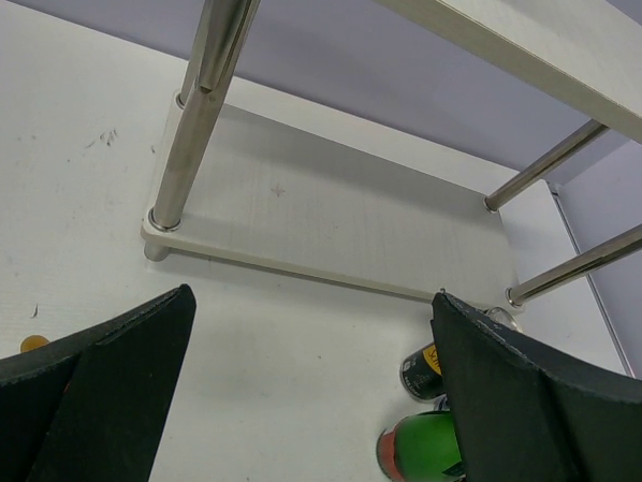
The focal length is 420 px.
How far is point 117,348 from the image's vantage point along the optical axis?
0.097m

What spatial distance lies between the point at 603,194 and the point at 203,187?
0.857 meters

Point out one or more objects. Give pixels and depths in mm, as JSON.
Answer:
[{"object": "green bottle", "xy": [426, 452], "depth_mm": 383}, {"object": "dark can", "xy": [421, 371], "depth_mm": 473}]

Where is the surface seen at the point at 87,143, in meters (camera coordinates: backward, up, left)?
(-0.470, 0.108, 0.259)

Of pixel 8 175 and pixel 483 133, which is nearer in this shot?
pixel 8 175

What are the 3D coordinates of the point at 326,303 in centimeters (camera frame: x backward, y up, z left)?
(-51.1, -7.6, -0.8)

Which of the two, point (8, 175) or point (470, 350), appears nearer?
point (470, 350)

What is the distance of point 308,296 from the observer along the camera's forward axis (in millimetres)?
503

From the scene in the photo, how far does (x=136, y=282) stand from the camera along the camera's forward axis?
421mm

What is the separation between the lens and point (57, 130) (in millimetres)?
461

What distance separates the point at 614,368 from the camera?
712 mm

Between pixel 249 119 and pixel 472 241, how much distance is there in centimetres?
34.4

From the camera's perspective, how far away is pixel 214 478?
0.368m

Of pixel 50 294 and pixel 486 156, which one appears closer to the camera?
pixel 50 294

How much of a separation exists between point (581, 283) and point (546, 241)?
0.340ft

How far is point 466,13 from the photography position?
217 millimetres

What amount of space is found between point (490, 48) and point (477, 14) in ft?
0.063

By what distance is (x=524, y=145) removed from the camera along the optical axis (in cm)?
83.0
